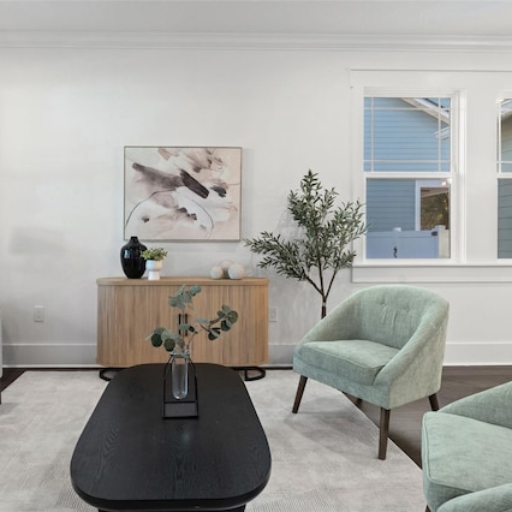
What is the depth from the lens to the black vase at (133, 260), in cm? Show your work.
Opposite edges: (134, 236), (131, 279)
Physical size across the line of sight ≈ 34.2 cm
Apparent size = √((134 − 131)² + (279 − 236)²) = 43 px
Focal length ≈ 460 px
Distance from the camera = focal length × physical size ÷ apparent size = 460 × 34.2 ÷ 43 = 365.9 cm
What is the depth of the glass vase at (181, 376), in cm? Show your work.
Opposite edges: (180, 352), (180, 400)
Physical size across the line of sight ≈ 20.5 cm
Apparent size = 400 − 352 = 48 px
Distance from the camera = focal length × physical size ÷ apparent size = 460 × 20.5 ÷ 48 = 196.5 cm
